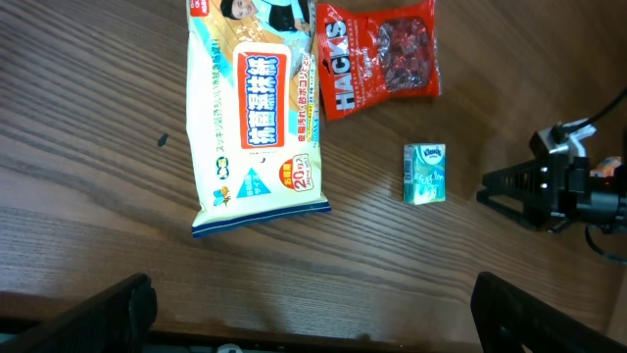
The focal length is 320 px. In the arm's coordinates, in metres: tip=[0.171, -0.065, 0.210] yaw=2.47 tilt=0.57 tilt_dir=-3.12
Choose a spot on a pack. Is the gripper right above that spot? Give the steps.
Pack: pixel (253, 121)
Where the gripper would land: (209, 193)
Offset right in the picture ≈ 0.039 m
Offset up in the picture ≈ 0.064 m
Picture right, in the arm's axes = (cos(yaw), sin(yaw)) = (cos(2.47), sin(2.47)) = (-0.783, 0.622)
Picture up, in the arm's axes = (-sin(yaw), cos(yaw)) = (-0.622, -0.783)
Move = offset right × picture right + offset up × picture up = 0.039 × (-0.783, 0.622) + 0.064 × (-0.622, -0.783) = (-0.070, -0.026) m
Target = tip + move = (0.171, -0.065) + (-0.070, -0.026) = (0.101, -0.091) m
Distance to move = √((-0.070)² + (-0.026)²) = 0.075 m
Lined up (within 0.02 m)? 0.075 ≥ 0.02, so no
